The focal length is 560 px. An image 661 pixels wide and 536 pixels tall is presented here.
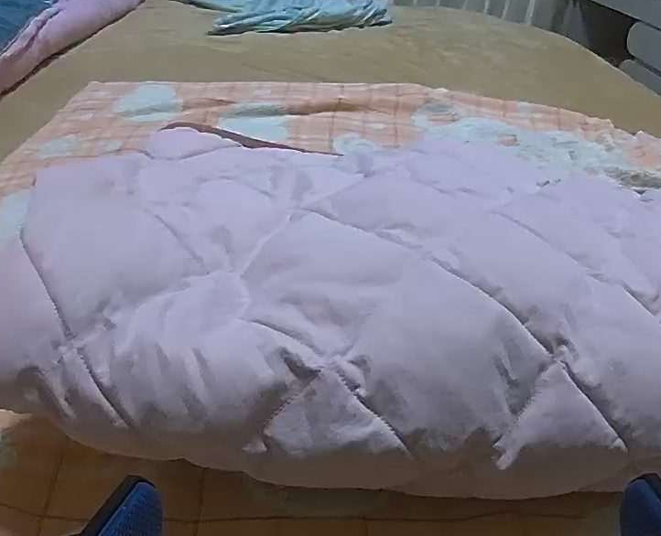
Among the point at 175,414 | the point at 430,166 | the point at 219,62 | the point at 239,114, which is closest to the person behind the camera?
the point at 175,414

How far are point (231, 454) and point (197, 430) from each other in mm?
19

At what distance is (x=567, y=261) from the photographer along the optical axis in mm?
272

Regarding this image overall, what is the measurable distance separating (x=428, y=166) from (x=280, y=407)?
20.4 centimetres

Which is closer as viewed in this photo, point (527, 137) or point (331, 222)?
point (331, 222)

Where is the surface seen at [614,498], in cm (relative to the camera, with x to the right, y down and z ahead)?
(15.8, 12.8, 26.7)

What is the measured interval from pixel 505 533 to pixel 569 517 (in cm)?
4.0

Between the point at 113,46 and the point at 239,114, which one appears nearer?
the point at 239,114

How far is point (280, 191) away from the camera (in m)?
0.322

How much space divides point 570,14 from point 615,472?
3.161 meters

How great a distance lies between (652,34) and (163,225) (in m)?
2.485

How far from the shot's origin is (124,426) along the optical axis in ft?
0.657

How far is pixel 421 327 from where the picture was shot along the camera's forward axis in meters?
0.226

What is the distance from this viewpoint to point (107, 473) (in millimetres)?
261

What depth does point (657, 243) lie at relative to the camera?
31.5cm

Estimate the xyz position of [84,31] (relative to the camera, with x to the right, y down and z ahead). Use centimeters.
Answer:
(-54.5, -52.6, 108.1)

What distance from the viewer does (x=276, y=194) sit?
320mm

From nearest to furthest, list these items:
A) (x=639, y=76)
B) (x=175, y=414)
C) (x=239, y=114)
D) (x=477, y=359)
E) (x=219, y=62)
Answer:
1. (x=175, y=414)
2. (x=477, y=359)
3. (x=239, y=114)
4. (x=219, y=62)
5. (x=639, y=76)

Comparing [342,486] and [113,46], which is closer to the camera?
[342,486]

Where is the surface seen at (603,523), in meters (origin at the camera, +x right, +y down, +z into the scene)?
(0.147, 0.137, 0.256)

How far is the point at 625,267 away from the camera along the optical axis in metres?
0.280

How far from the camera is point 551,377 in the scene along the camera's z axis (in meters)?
0.228

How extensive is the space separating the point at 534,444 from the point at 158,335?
0.162m
